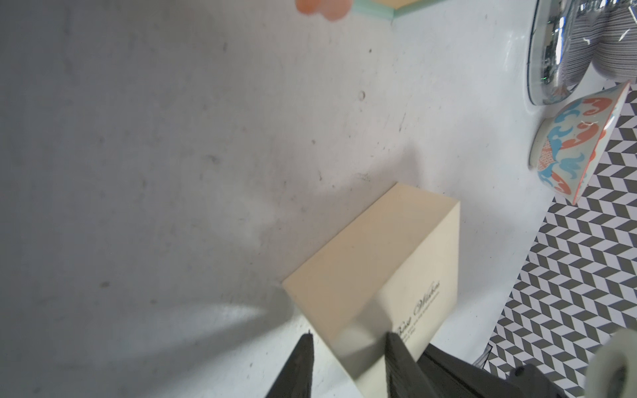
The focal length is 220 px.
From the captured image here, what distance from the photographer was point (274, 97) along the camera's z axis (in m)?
0.071

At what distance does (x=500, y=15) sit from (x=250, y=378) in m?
0.245

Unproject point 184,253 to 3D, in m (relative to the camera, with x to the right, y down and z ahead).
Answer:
(-0.044, 0.015, 0.069)

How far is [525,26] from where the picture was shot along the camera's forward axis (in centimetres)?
17.3

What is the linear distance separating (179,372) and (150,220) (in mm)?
57

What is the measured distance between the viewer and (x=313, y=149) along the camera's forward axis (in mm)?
86

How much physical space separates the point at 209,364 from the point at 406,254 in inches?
3.49

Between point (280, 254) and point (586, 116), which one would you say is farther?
point (586, 116)

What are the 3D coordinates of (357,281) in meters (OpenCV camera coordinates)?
(0.012, 0.028, 0.088)

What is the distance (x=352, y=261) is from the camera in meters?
0.094

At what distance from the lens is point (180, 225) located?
6.6cm

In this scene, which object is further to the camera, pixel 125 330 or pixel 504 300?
pixel 504 300

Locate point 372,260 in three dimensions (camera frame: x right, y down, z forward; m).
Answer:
(0.019, 0.022, 0.092)

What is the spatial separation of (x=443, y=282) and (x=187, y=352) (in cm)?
11.7

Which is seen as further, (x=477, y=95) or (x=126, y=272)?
(x=477, y=95)

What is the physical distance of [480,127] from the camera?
0.176 m

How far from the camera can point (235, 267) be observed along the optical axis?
0.082 metres

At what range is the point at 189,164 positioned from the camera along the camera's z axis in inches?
2.48

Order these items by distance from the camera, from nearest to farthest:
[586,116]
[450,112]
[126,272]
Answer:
[126,272] < [450,112] < [586,116]

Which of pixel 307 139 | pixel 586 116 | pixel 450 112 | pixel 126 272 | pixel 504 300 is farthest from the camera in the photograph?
pixel 504 300

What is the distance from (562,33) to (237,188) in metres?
0.263

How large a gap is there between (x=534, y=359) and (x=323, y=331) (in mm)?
741

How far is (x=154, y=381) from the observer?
7.6 cm
